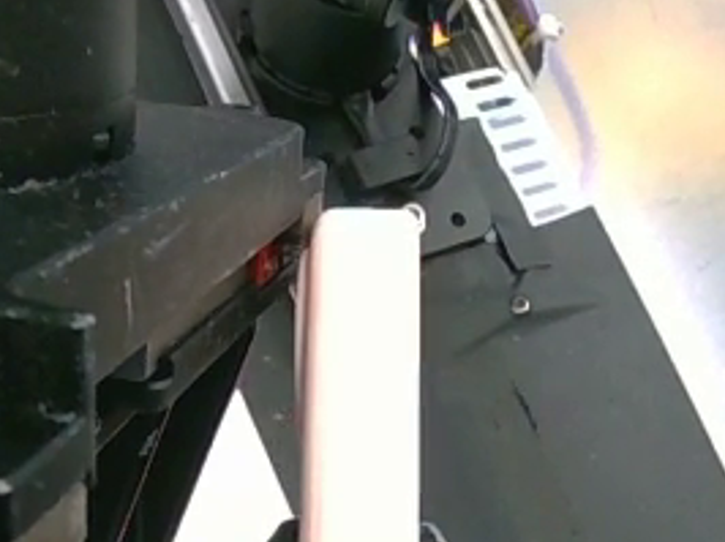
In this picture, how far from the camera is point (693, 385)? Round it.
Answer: 43 cm
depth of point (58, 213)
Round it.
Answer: 8 cm
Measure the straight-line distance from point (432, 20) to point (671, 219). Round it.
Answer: 16 cm
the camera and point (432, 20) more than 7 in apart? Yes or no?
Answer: yes
